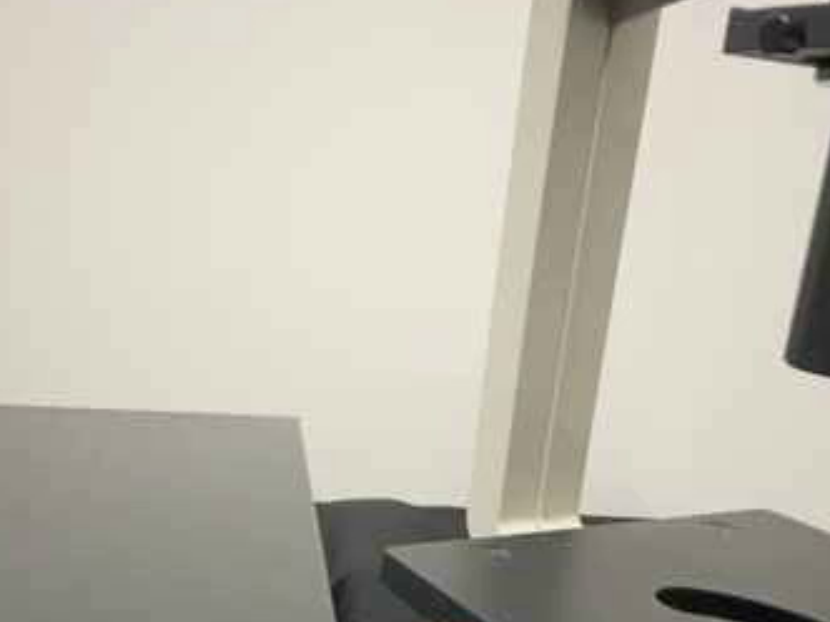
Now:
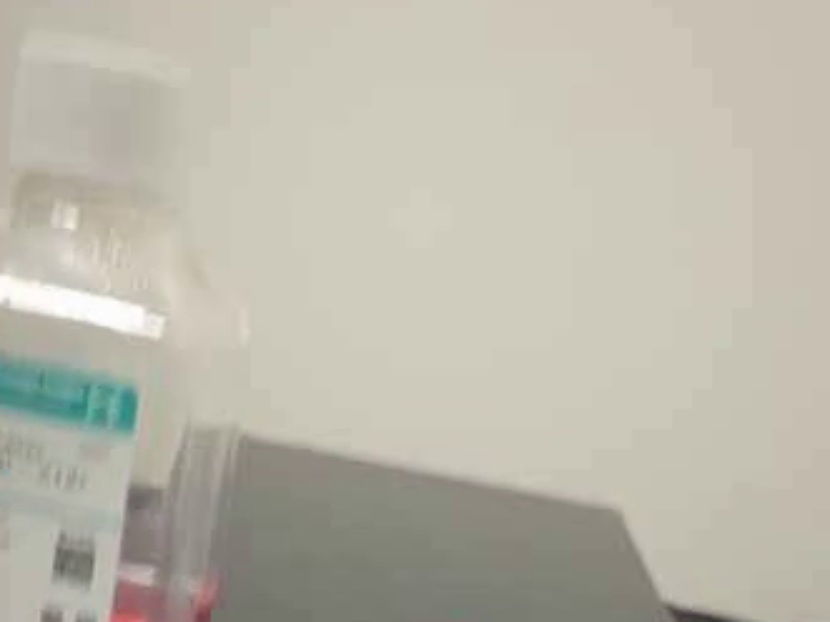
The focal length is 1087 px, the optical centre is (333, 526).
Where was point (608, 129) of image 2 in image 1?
[266, 35]
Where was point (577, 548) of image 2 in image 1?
[239, 457]
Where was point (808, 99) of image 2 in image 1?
out of view
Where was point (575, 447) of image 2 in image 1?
[296, 363]
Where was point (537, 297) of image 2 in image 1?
[230, 216]
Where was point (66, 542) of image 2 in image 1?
out of view
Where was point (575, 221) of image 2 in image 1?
[252, 134]
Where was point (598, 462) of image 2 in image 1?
[320, 374]
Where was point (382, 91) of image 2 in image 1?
[25, 17]
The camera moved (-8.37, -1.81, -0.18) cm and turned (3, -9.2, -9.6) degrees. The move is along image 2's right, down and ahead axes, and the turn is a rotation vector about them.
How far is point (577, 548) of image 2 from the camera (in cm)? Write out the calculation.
Match in image 1: (239, 457)
Lens distortion: small
Corrected for the turn = (239, 457) rotated by (-3, 9.2, 9.6) degrees = (421, 514)
Disparity in x = 421 - 577 = -156 px
Pixels from centre = 421 - 333 = 88 px
Depth = (focal length × move right - pixels from centre × move ahead) / disparity = (1087 × (-8.37) - 88 × (-0.18)) / (-156) = (-9098.19 - (-15.84)) / (-156) = -9082.35 / (-156) = 58.2 cm
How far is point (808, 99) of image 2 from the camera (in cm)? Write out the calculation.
Match in image 1: out of view, so can't triangulate
Depth by eye ≈ 102.7 cm
